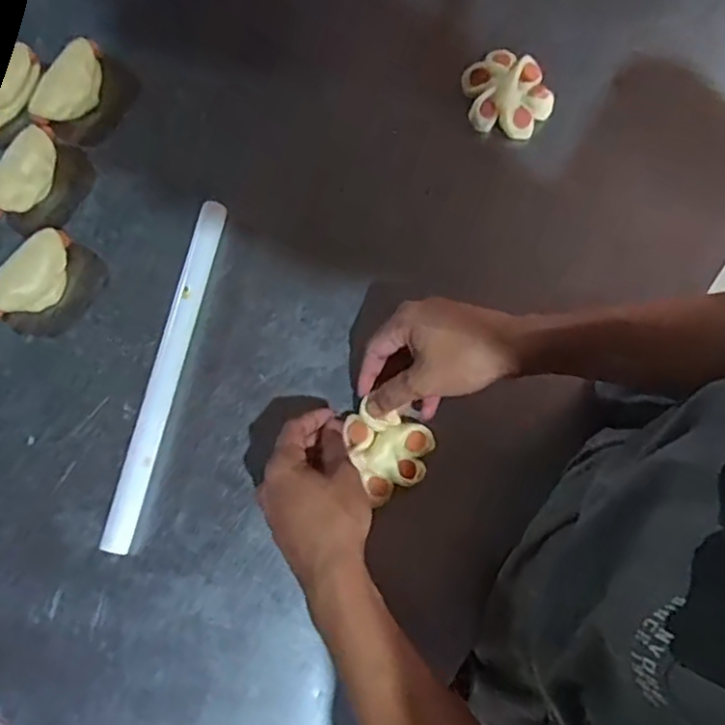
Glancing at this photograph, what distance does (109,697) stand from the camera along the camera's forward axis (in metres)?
0.475

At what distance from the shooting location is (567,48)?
1.899 feet

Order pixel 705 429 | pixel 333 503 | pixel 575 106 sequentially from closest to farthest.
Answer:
pixel 705 429, pixel 333 503, pixel 575 106

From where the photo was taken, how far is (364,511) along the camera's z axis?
15.98 inches

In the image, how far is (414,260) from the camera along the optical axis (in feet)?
1.964

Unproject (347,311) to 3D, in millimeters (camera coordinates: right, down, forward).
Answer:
(-13, -44, 542)

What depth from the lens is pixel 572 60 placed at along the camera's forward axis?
1.900ft

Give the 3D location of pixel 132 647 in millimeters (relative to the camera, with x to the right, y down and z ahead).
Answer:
(-177, 219, 484)

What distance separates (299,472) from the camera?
0.421 meters

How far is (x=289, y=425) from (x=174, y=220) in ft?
0.768

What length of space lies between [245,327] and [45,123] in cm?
27.1

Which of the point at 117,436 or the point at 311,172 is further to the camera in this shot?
the point at 311,172

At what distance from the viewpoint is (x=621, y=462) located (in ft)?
1.237

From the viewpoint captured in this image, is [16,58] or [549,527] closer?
[549,527]

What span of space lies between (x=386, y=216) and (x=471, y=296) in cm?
11.0

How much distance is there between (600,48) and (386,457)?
0.425m

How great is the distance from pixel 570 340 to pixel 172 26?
0.493m

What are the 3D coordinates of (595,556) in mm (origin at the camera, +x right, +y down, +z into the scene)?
(130, 108, 352)

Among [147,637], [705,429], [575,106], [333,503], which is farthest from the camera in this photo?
[575,106]

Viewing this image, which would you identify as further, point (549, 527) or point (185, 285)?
point (185, 285)

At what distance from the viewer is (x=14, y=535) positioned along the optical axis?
50.6 centimetres

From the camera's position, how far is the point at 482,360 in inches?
16.36

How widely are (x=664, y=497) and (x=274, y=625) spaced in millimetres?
303
